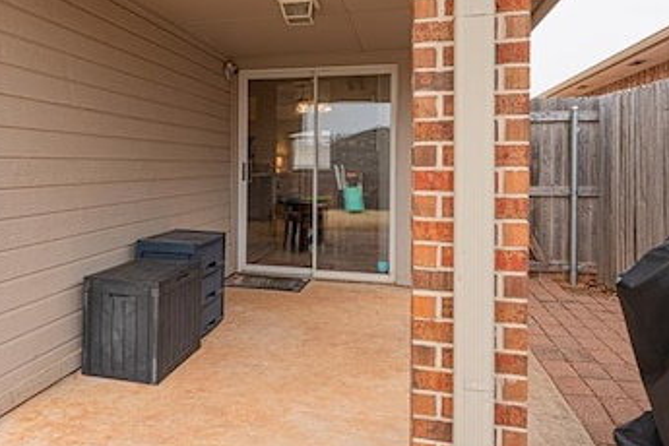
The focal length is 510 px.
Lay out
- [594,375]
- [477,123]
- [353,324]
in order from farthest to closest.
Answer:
[353,324] → [594,375] → [477,123]

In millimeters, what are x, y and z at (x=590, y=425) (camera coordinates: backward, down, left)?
(-2620, 903, -1139)

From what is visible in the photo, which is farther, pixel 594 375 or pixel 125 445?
pixel 594 375

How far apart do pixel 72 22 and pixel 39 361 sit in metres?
1.94

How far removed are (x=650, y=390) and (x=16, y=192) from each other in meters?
2.90

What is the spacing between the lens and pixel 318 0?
3470mm

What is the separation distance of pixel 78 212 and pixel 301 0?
2042mm

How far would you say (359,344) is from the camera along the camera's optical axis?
141 inches

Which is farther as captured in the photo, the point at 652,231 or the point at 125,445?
the point at 652,231

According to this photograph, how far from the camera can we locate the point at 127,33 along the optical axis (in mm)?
3303

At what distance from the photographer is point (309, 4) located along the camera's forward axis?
3.43m

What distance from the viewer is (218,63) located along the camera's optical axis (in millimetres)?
4978

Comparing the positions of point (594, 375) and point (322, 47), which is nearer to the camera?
point (594, 375)

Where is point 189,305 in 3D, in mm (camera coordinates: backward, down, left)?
(-3203, 513, 945)

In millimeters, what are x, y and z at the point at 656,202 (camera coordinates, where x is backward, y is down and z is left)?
(-4638, -211, -2635)

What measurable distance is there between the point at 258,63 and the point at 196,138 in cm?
127

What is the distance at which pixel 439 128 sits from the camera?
5.49ft

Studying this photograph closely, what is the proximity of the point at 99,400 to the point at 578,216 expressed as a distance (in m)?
4.82

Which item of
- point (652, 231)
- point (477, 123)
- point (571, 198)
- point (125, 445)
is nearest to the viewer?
point (477, 123)

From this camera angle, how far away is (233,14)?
148 inches

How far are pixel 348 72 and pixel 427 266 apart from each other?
12.6 ft

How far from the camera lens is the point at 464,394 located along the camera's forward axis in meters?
1.70

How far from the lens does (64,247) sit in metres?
2.77
